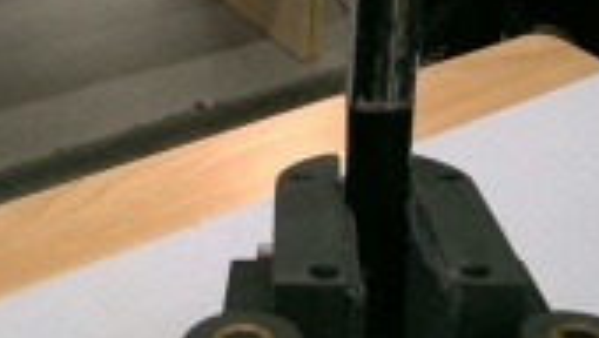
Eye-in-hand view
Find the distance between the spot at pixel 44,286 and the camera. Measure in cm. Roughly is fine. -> 38 cm.
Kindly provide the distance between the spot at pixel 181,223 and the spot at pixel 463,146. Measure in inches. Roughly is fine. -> 7 in.
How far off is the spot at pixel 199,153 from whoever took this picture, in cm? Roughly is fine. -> 51 cm.
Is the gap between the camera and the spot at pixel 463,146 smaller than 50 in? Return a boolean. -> True
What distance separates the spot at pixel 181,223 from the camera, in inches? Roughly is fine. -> 18 in.
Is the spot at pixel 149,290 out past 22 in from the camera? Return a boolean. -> False
